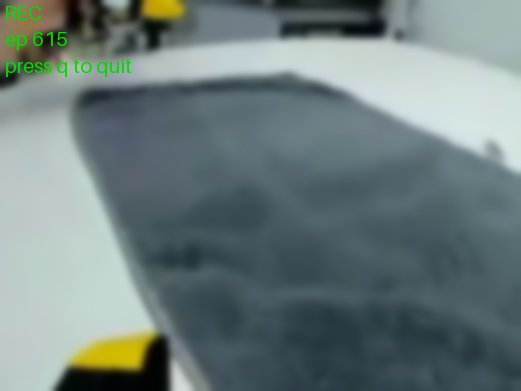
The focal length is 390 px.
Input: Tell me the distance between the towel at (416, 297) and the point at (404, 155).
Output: Roughly 18.4 centimeters.
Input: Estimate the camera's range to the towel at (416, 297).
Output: Roughly 18.8 centimeters.
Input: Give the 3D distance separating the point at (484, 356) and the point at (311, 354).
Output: Roughly 7.9 centimeters.
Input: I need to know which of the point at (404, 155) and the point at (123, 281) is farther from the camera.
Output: The point at (404, 155).
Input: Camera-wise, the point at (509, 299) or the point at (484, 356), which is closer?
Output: The point at (484, 356).
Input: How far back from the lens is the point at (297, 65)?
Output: Roughly 68.1 centimeters.
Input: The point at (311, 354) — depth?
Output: Roughly 16.3 centimeters.
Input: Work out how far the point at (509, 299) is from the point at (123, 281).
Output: Roughly 21.3 centimeters.
